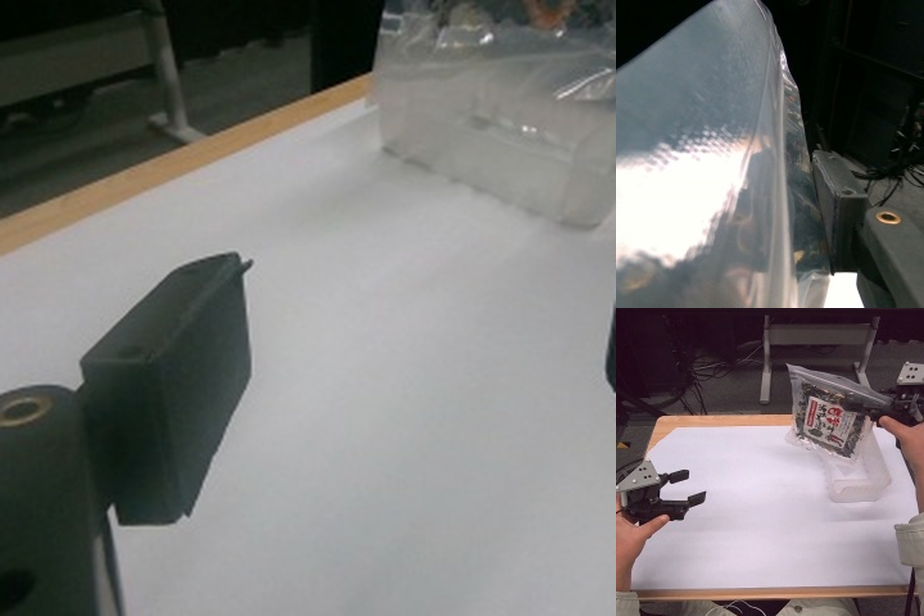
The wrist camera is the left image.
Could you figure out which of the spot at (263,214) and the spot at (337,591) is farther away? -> the spot at (263,214)
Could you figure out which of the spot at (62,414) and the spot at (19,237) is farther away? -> the spot at (19,237)
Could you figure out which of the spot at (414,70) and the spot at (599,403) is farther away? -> the spot at (414,70)
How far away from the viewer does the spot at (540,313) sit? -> about 344 millimetres
